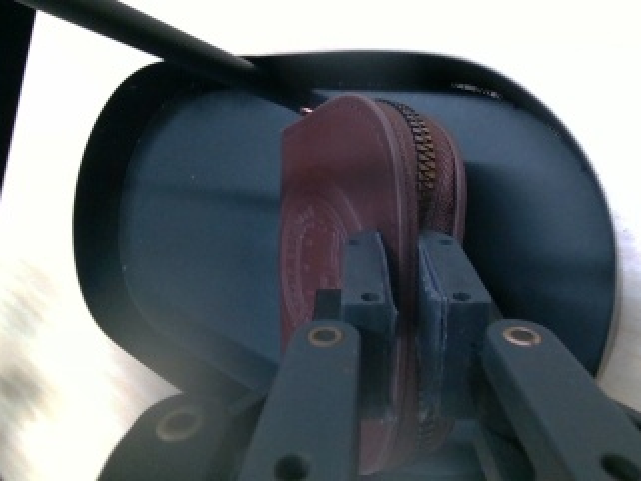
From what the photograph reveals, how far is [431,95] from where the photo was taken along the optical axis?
0.16 metres

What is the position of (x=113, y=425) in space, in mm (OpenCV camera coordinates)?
(-133, 120, 292)

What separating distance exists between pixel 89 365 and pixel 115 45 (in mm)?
230

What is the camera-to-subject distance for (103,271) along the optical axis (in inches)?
11.20

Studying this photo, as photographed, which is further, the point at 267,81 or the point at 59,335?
the point at 59,335

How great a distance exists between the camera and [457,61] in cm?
13.1

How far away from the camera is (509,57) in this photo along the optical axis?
0.483ft

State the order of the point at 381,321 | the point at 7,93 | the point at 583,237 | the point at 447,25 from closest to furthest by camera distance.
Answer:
the point at 381,321
the point at 583,237
the point at 447,25
the point at 7,93

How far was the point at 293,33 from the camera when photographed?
21.5 cm

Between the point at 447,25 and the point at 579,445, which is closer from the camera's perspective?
the point at 579,445

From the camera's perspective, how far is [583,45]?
13.2cm

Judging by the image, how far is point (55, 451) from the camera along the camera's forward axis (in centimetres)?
34.1

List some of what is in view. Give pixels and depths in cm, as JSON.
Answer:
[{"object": "brown leather zip pouch", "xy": [365, 229], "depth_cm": 10.6}]

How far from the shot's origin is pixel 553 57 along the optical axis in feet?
0.45

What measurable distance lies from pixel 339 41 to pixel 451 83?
0.07 meters

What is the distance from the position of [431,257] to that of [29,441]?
41.3 centimetres

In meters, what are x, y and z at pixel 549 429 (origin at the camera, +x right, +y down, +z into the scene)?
(0.027, 0.022, 0.049)

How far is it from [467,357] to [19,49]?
21.12 inches
